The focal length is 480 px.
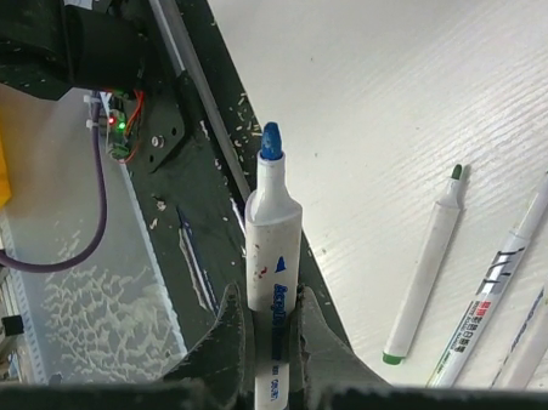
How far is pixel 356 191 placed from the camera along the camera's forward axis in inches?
10.84

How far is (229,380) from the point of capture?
0.076 metres

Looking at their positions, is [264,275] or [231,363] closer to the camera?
[231,363]

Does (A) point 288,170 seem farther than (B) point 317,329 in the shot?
Yes

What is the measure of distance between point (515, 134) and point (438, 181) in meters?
0.042

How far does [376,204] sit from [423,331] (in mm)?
74

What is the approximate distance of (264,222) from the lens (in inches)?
3.94

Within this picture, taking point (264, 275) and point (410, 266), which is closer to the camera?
point (264, 275)

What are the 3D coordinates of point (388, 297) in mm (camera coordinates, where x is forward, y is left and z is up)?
(262, -64, -52)

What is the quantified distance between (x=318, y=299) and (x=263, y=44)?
0.177m

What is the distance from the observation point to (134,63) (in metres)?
0.396

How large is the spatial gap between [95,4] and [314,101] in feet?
0.968

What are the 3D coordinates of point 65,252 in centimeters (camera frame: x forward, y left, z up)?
(56.6, 25.0, -5.8)

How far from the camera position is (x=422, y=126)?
0.807 feet

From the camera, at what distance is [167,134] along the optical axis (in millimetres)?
391

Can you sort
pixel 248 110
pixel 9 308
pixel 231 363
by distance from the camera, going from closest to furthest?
pixel 231 363 → pixel 248 110 → pixel 9 308

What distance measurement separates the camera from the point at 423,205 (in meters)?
0.246

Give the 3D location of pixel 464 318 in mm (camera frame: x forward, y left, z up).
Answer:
(224, -92, -55)

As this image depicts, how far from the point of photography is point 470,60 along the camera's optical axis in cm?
22.8

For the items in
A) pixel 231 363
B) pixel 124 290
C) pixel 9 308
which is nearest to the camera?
pixel 231 363

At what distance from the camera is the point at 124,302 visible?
1.532 feet

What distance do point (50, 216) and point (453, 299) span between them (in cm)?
51.6

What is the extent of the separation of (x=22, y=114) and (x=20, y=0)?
1.216ft
